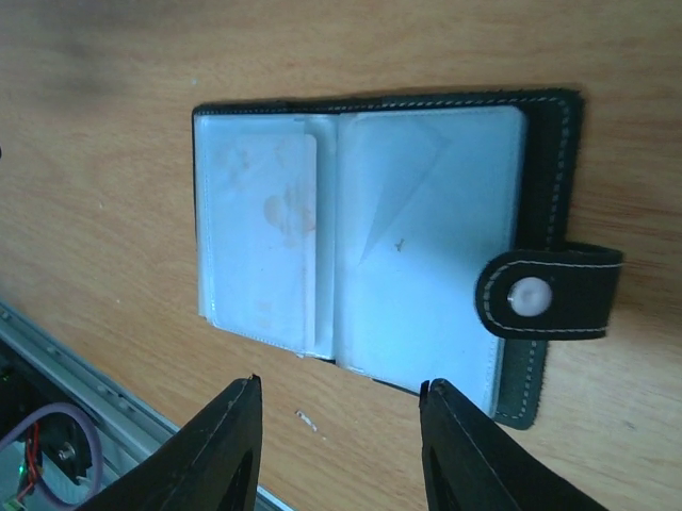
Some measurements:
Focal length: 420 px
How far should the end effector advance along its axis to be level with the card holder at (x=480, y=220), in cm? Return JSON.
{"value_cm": 4.3}
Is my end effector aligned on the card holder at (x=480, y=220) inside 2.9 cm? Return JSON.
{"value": false}
